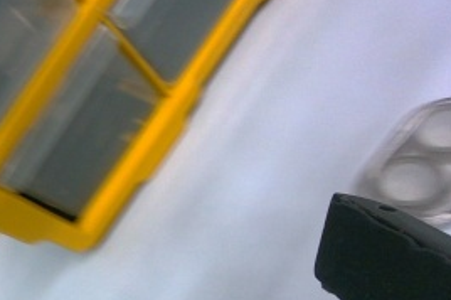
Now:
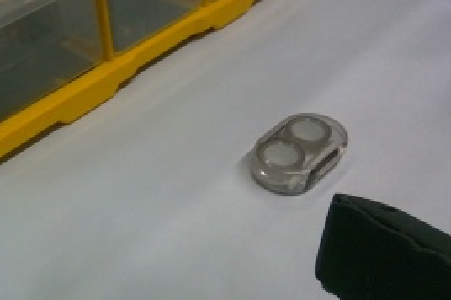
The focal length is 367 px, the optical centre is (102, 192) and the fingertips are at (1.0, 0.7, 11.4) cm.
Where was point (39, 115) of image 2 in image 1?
[119, 184]
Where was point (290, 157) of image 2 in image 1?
[426, 185]
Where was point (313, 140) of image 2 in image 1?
out of view
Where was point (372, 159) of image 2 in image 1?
out of view
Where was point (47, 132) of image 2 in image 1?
[132, 199]
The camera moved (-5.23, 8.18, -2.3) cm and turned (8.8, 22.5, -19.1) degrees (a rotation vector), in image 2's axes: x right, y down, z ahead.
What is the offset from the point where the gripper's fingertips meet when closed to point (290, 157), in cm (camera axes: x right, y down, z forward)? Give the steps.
Match in image 1: (426, 185)
Lens distortion: small
Without the rotation = (426, 185) rotated by (-8.8, -22.5, 19.1) degrees = (214, 303)
Shift in y = 303 - 157 = 146 px
Pixels from centre = 303 - 192 = 111 px
Depth = (focal length * move down - pixels from centre * move ahead) / shift = (367 * 8.18 - 111 * (-2.3)) / 146 = (3002.06 - (-255.3)) / 146 = 3257.36 / 146 = 22.3 cm
Right of the camera = (x - centre x) * depth / focal length = (290 - 102) * 22.3 / 367 = 11.4 cm
Down from the camera = (y - centre y) * depth / focal length = (157 - 192) * 22.3 / 367 = -2.1 cm
From the fingertips = (right, down, depth) - fingertips = (11.4, -2.1, 22.3) - (1.0, 0.7, 11.4) = (10.4, -2.8, 10.9) cm
Between the fingers? no
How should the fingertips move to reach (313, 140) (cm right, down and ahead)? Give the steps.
Match in image 1: out of view, so can't triangulate
Depth ~ 22.7 cm
Right of the camera = (x - centre x) * depth / focal length = (313 - 102) * 22.7 / 367 = 13.1 cm
Down from the camera = (y - centre y) * depth / focal length = (140 - 192) * 22.7 / 367 = -3.2 cm
From the fingertips = (right, down, depth) - fingertips = (13.1, -3.2, 22.7) - (1.0, 0.7, 11.4) = (12.1, -3.9, 11.3) cm
Between the fingers? no
